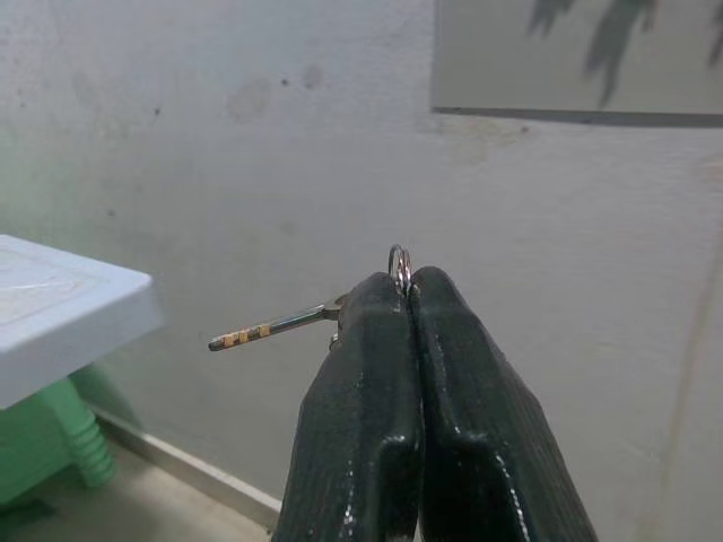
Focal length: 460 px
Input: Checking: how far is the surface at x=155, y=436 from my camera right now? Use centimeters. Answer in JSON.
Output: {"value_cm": 103}
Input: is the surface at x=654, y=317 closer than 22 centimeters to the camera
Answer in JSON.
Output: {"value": false}
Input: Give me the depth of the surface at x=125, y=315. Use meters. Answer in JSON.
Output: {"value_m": 0.38}
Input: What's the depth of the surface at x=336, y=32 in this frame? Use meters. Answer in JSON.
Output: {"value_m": 0.49}
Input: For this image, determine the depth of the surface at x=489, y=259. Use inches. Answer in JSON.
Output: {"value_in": 20}
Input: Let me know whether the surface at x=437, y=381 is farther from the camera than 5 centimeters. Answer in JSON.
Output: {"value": true}
